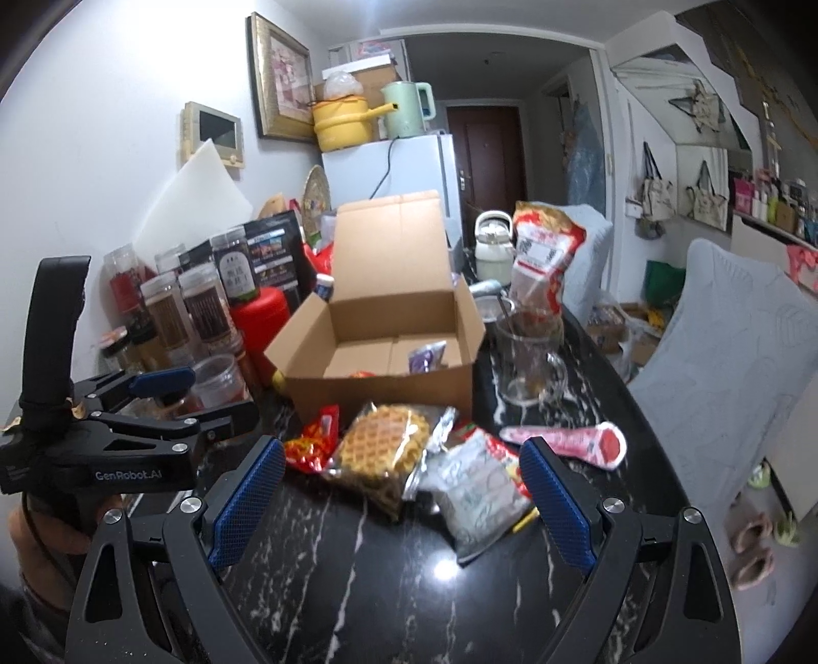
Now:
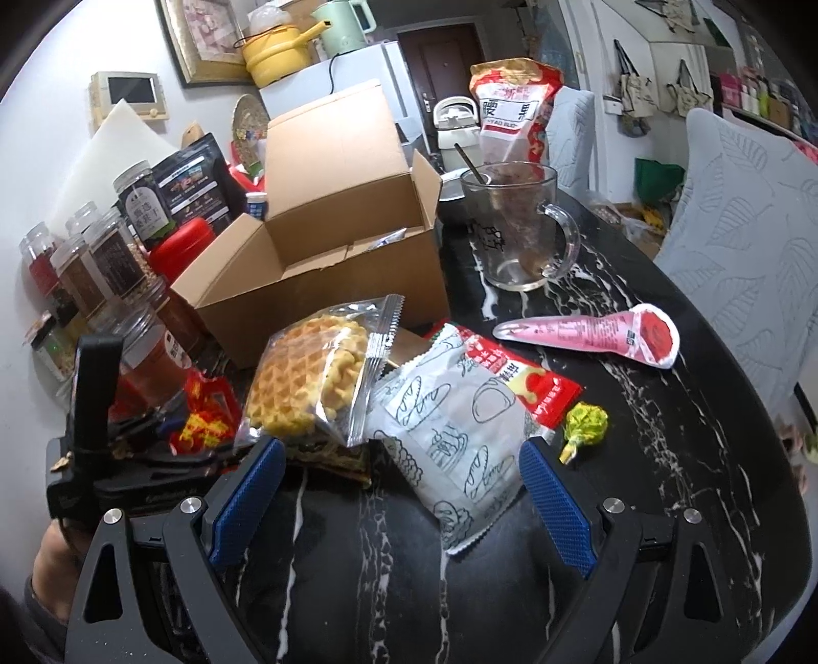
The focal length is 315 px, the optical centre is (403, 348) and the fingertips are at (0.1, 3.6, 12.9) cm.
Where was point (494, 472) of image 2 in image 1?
[492, 517]
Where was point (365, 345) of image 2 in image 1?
[427, 439]
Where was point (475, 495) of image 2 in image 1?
[480, 529]
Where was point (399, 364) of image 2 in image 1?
[447, 450]
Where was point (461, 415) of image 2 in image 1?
[480, 484]
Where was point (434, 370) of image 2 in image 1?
[469, 458]
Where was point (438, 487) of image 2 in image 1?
[462, 521]
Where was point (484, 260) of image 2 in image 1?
[500, 375]
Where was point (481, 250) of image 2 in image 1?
[498, 365]
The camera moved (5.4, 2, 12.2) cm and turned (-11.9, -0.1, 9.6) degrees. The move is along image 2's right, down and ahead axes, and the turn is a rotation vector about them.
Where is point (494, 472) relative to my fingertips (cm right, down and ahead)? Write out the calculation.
In image 1: (492, 517)
Lens distortion: too large to triangulate
Depth ≈ 14.1 cm
Right of the camera ≈ 4.4 cm
Down from the camera ≈ 6.1 cm
From the fingertips = (right, down, depth) - fingertips = (4.4, 6.1, 14.1) - (0.1, 3.6, 12.9) = (4.3, 2.5, 1.2) cm
Between the fingers? no
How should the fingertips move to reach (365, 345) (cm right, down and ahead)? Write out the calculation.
In image 1: (427, 439)
Lens distortion: small
Without the rotation = (427, 439) rotated by (11.9, 0.1, -9.6) degrees = (436, 366)
Parallax in x = 436 - 365 = 71 px
Pixels from centre = 436 - 403 = 33 px
Depth = (focal length · move right - pixels from centre · move ahead) / parallax = (315 · 5.4 - 33 · 12.2) / 71 = (1701 - 402.6) / 71 = 1298.4 / 71 = 18.3 cm
Right of the camera = (x - centre x) · depth / focal length = (365 - 403) · 18.3 / 315 = -2.2 cm
Down from the camera = (y - centre y) · depth / focal length = (345 - 348) · 18.3 / 315 = -0.2 cm
From the fingertips = (right, down, depth) - fingertips = (-2.2, -0.2, 18.3) - (0.1, 3.6, 12.9) = (-2.3, -3.8, 5.4) cm
Between the fingers? no
